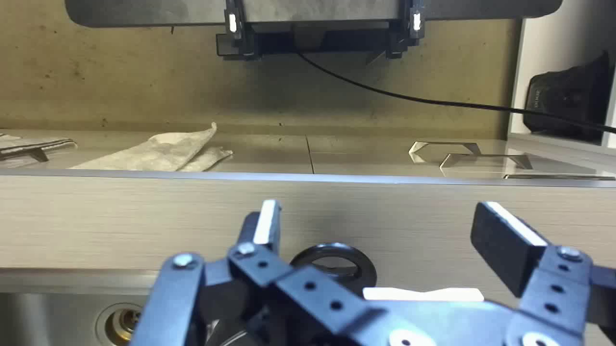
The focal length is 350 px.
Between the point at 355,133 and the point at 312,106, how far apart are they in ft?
0.65

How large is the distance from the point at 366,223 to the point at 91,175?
0.33 m

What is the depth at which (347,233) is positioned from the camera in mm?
422

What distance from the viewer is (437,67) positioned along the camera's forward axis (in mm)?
1329

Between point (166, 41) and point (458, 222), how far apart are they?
127.2 cm

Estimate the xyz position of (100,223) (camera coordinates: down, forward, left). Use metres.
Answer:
(0.058, 0.418, 0.248)

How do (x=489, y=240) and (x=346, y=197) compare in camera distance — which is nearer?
(x=489, y=240)

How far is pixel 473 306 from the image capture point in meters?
0.09

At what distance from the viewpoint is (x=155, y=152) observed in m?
0.70

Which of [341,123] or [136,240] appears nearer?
[136,240]

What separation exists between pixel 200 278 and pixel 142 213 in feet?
1.17

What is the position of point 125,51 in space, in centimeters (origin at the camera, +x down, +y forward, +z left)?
(-46.5, 132.8, 69.3)

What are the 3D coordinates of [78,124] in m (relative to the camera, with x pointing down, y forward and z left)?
(-0.197, 1.396, 0.915)

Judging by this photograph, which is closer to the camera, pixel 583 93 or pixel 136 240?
pixel 136 240

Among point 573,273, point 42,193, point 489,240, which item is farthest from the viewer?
point 42,193

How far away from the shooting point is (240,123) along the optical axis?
1.38m

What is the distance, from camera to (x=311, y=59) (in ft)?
4.34

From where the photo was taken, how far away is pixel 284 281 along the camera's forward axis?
0.09 metres

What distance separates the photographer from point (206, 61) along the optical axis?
133.2 centimetres

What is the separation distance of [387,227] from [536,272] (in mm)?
325

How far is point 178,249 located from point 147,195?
0.07 metres

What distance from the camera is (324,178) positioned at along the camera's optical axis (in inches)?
16.52

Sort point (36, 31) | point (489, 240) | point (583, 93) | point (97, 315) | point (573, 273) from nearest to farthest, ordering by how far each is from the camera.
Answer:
1. point (573, 273)
2. point (489, 240)
3. point (97, 315)
4. point (583, 93)
5. point (36, 31)
